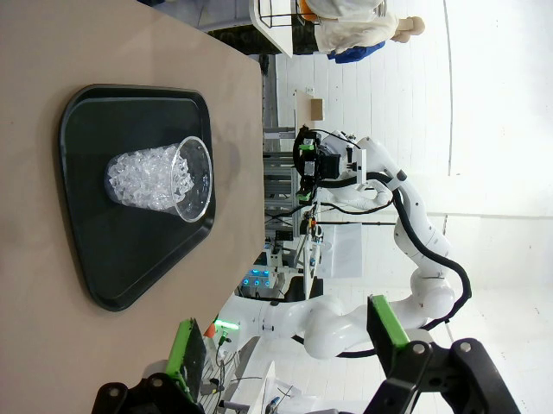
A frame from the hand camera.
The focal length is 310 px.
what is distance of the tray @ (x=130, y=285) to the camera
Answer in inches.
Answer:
15.3 inches.
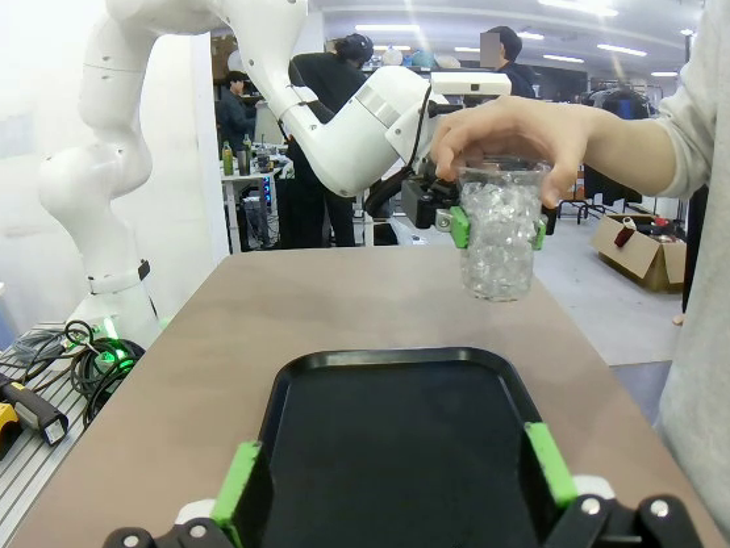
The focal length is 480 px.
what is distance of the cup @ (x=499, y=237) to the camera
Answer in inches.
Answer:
14.1 inches.
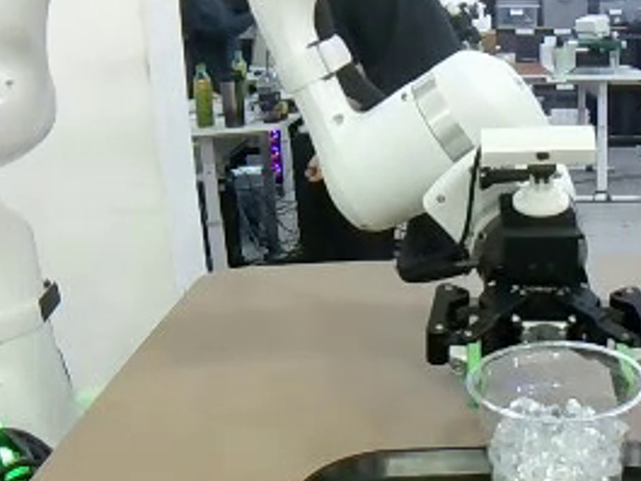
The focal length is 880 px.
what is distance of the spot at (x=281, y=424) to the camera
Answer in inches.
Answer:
24.3 inches.
